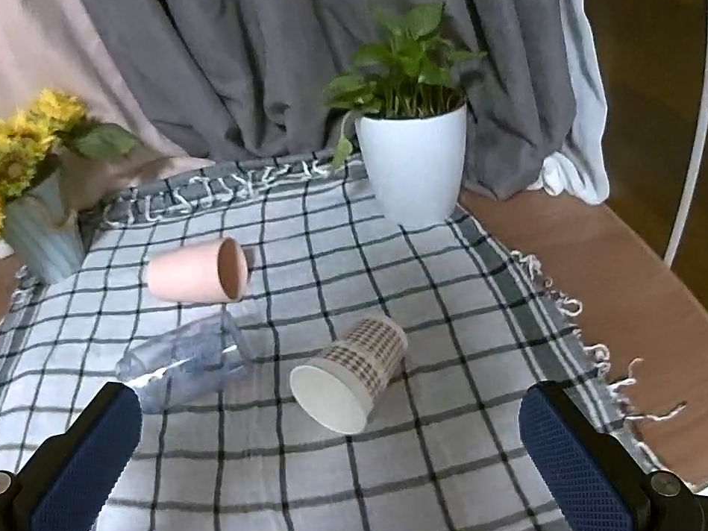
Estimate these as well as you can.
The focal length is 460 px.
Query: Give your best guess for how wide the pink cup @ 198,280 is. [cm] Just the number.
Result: 7.0
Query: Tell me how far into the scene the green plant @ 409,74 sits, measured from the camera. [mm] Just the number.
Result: 459
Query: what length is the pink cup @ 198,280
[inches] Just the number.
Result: 5.2
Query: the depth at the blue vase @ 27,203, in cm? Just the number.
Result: 52.5
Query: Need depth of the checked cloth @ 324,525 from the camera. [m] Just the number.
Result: 0.299
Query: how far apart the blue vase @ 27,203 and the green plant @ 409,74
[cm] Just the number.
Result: 51.4
